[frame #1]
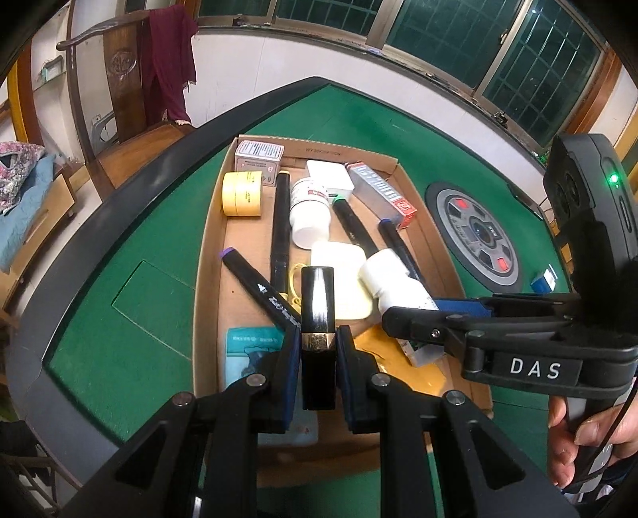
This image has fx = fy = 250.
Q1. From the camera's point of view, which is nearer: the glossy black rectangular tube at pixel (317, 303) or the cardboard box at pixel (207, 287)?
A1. the glossy black rectangular tube

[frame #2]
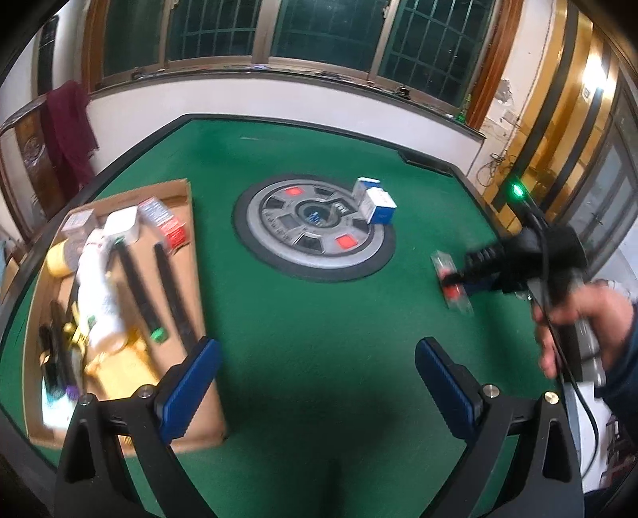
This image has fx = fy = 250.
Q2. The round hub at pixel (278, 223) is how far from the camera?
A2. 30.9cm

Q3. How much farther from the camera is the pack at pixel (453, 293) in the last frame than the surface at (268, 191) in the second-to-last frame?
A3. 3.7cm

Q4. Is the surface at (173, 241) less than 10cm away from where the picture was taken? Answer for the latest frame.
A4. no

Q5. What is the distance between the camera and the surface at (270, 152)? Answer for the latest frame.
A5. 45.5cm

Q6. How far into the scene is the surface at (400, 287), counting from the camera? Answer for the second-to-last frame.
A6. 14.6cm

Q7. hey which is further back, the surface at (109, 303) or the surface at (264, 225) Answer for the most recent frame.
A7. the surface at (264, 225)

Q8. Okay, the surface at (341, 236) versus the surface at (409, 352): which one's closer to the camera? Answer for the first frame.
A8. the surface at (409, 352)

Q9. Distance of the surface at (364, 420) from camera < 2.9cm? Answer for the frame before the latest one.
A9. no

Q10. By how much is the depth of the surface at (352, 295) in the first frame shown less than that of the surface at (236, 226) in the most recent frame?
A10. 11.9cm

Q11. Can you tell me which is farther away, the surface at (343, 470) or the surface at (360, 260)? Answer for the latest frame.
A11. the surface at (360, 260)

